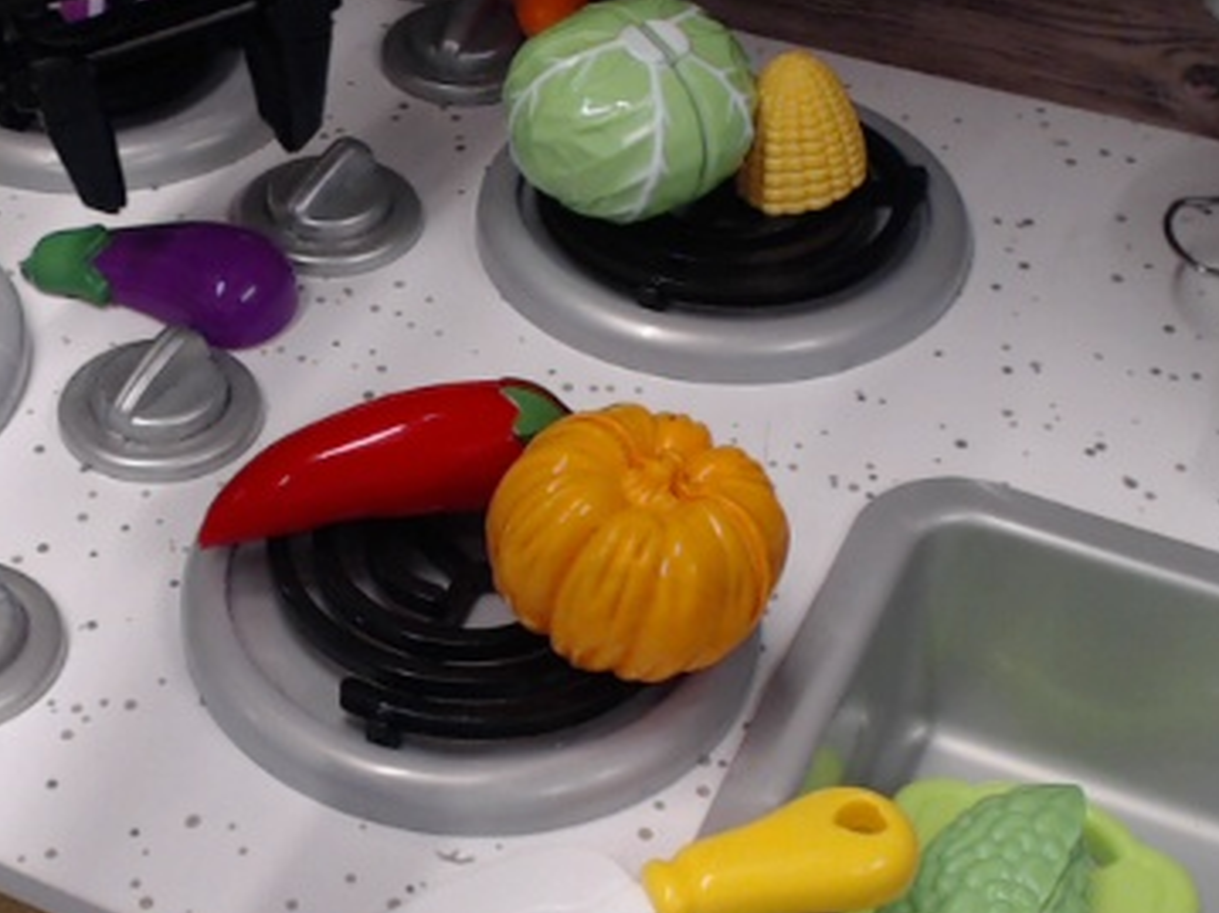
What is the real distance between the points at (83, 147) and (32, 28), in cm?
3.4
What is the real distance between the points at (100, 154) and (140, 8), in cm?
3.8
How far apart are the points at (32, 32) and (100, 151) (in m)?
0.036
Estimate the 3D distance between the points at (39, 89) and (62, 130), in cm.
1.3
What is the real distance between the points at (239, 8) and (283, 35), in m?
0.013
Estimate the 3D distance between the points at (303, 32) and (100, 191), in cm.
6.7
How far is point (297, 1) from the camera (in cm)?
52.4
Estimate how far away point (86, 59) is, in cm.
51.2
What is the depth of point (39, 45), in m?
0.512
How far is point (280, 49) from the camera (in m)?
0.539
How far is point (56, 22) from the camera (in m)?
0.512
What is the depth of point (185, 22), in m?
0.527
